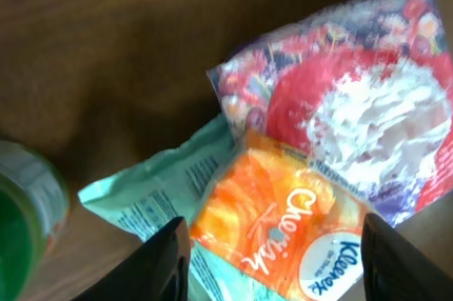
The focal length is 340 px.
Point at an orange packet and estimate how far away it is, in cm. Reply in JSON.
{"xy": [278, 223], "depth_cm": 14.5}
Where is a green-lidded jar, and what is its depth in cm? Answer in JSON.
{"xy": [4, 196], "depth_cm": 11.9}
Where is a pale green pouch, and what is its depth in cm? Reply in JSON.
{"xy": [152, 193], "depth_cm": 16.8}
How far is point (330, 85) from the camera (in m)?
0.17
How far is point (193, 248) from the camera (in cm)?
16.2
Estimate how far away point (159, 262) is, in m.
0.08
